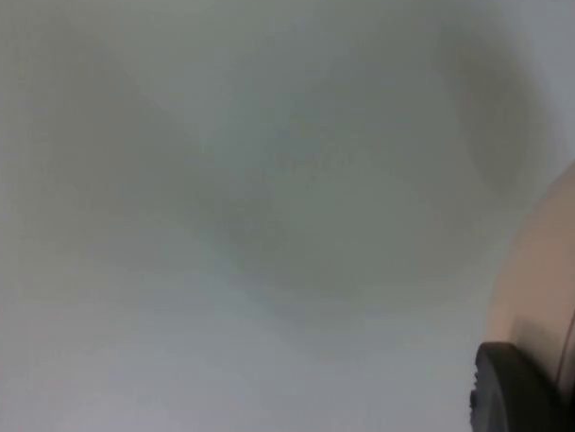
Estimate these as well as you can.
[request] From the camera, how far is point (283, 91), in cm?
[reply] 24.7
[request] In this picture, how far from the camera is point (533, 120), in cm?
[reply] 25.6
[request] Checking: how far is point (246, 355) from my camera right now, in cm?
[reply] 26.5
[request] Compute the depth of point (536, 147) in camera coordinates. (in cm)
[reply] 25.8
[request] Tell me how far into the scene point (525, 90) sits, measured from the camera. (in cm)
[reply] 25.4
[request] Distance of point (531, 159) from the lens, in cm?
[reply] 25.9
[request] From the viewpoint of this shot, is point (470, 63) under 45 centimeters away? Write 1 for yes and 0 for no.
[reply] 1
